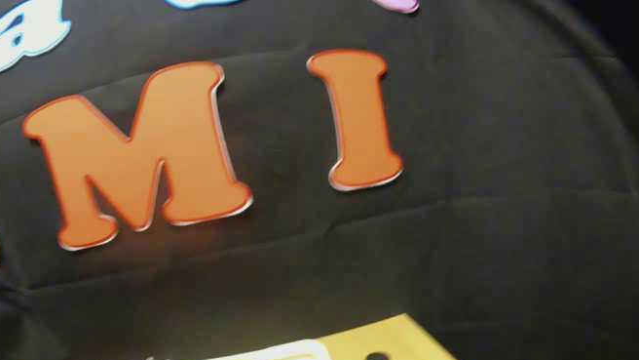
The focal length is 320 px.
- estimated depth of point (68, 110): 0.408 metres
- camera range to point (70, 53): 0.409 metres
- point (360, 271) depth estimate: 0.681 metres
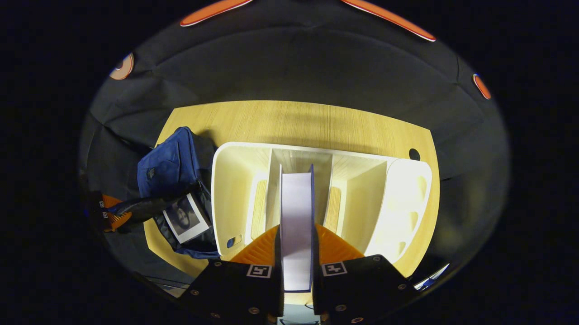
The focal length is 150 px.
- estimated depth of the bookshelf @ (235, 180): 0.278 metres
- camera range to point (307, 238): 0.120 metres
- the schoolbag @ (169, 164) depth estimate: 0.288 metres
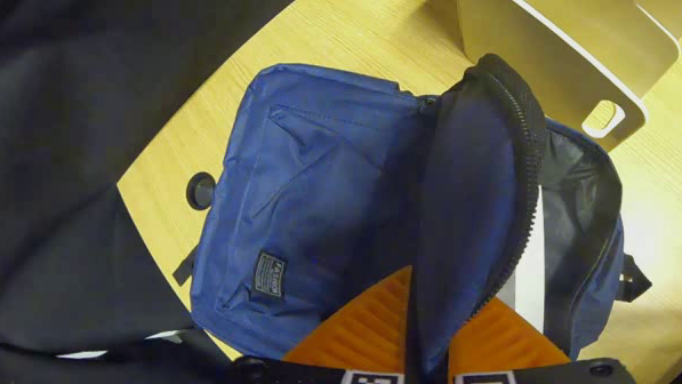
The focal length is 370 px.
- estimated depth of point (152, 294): 0.627 metres
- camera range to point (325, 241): 0.311 metres
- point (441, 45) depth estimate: 0.400 metres
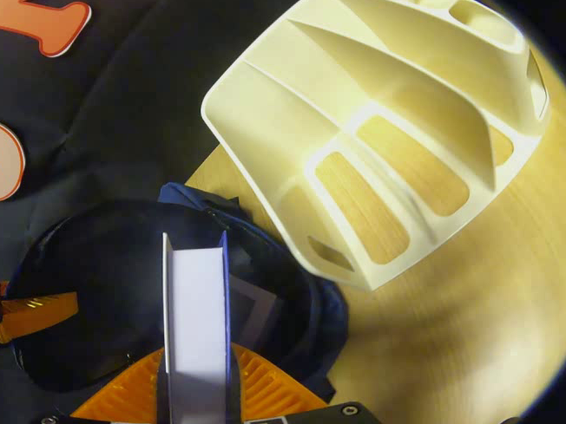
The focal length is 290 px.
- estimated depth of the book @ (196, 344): 0.108 metres
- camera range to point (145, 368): 0.095 metres
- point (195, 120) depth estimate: 0.487 metres
